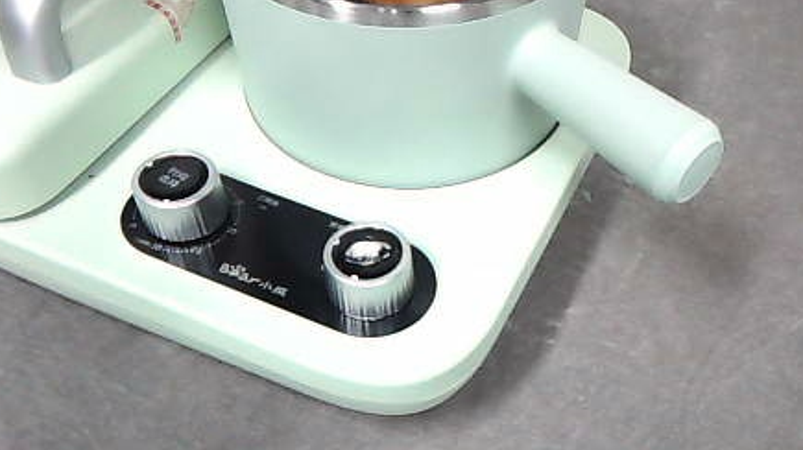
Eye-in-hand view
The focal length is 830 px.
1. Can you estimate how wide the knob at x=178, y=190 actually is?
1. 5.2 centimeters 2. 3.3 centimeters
2
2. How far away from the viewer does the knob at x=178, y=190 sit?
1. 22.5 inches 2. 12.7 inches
2
